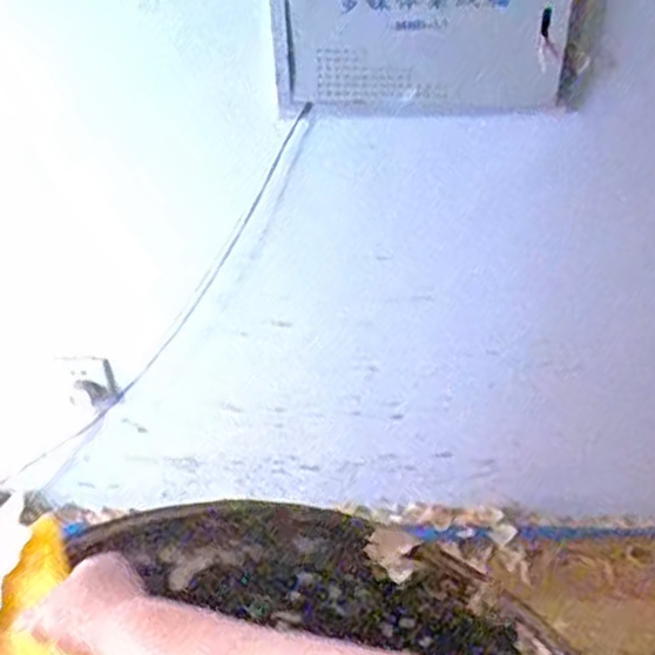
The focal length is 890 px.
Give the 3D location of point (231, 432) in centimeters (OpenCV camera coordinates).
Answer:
(-15.0, 16.5, 139.7)

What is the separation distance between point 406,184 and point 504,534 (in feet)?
2.317

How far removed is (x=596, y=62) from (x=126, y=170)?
1.924 feet

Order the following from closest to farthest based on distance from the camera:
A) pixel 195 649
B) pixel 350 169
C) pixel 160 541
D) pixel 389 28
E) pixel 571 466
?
pixel 195 649 → pixel 160 541 → pixel 389 28 → pixel 350 169 → pixel 571 466

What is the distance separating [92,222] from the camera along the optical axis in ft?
4.013

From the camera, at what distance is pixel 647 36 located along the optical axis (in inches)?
32.11

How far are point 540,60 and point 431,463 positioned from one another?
716 millimetres

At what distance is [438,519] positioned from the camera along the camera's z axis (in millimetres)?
1519

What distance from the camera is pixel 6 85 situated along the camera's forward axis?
1.110 meters

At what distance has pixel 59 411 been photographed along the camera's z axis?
1.443m

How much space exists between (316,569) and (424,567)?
0.081 metres

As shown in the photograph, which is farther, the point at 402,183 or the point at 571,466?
the point at 571,466

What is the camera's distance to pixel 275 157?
3.428 ft

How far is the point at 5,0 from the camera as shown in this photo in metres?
1.019

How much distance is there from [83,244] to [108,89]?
26.9 cm

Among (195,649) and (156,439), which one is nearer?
(195,649)

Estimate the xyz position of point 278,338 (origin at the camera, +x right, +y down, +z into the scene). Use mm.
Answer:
(-69, 16, 1254)

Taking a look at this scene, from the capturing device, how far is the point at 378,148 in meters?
1.024

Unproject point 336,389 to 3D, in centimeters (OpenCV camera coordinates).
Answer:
(1.3, 9.1, 132.1)

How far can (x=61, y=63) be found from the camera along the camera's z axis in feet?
3.492

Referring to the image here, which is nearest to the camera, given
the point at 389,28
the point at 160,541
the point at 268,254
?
the point at 160,541

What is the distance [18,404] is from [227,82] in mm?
724

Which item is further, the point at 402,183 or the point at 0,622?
the point at 402,183
